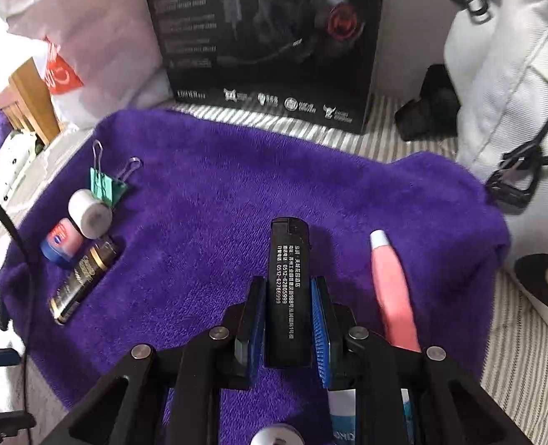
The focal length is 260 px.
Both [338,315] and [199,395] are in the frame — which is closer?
[199,395]

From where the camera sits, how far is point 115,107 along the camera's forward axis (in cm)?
23.3

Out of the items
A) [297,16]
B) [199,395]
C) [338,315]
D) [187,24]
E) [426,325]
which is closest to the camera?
[199,395]

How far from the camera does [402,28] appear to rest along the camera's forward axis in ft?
0.574

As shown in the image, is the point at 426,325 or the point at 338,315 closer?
the point at 338,315

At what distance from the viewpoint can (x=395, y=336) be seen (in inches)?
4.21

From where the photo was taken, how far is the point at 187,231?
0.162m

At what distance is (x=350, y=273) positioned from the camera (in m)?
0.138

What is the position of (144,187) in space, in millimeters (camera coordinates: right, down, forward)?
(-105, -28, 187)

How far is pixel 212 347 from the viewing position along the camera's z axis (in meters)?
0.071

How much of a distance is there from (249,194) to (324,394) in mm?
131

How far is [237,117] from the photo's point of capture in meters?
0.231

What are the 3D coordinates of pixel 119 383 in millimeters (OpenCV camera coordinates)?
(-46, 46, 53)

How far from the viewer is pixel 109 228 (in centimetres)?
17.0

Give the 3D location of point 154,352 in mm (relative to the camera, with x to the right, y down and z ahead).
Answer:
(-39, 42, 69)

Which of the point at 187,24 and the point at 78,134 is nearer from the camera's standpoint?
the point at 187,24

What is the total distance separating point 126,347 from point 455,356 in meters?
0.182

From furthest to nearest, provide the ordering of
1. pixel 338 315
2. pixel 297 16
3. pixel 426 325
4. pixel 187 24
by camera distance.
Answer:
pixel 187 24 → pixel 297 16 → pixel 426 325 → pixel 338 315

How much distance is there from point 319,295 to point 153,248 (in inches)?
4.51

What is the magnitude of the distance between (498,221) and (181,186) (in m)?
0.210

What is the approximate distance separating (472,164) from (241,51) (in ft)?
0.633

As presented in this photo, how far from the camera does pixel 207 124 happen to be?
0.172 metres

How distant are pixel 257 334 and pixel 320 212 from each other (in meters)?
0.094
